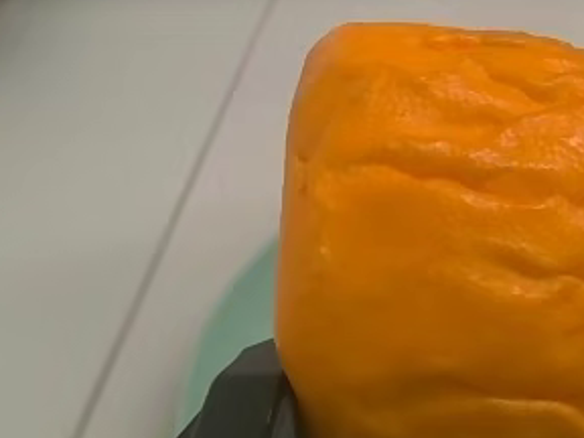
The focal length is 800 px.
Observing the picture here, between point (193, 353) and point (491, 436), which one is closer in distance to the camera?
point (491, 436)

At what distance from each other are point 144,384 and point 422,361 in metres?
0.186

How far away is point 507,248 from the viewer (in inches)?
2.85

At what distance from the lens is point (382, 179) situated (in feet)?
0.252

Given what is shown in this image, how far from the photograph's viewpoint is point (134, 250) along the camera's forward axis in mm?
297

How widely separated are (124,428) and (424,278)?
0.182 m

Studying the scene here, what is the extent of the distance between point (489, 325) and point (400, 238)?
12mm

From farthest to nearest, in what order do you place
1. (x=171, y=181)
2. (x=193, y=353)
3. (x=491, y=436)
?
1. (x=171, y=181)
2. (x=193, y=353)
3. (x=491, y=436)

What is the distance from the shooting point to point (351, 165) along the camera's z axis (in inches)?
3.12

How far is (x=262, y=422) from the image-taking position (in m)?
0.074

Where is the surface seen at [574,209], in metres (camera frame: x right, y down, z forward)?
(0.027, -0.001, 0.074)

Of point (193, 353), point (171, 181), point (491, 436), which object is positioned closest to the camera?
point (491, 436)

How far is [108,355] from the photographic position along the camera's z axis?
0.260 m

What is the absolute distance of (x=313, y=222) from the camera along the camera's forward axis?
7.9cm

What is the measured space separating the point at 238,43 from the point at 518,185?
0.347 m

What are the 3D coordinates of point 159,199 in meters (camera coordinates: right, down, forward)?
(-0.049, -0.007, 0.319)

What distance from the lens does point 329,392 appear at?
76 millimetres

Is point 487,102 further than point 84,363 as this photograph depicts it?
No

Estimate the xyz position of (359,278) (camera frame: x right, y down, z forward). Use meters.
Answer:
(0.006, 0.006, 0.075)

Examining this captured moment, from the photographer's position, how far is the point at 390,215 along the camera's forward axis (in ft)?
0.248

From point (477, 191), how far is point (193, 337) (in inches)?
7.43

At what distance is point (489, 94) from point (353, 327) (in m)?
0.029
